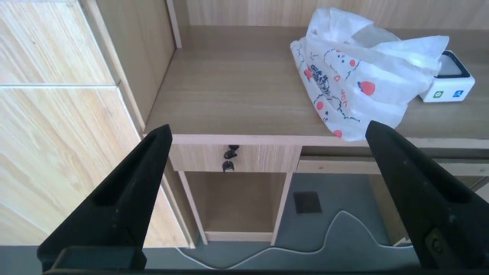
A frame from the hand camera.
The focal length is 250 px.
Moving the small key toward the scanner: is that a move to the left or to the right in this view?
right

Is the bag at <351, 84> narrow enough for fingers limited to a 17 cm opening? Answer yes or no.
no

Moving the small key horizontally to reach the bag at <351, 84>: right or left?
right

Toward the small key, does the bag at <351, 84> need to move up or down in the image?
down

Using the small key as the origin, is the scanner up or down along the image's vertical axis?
up

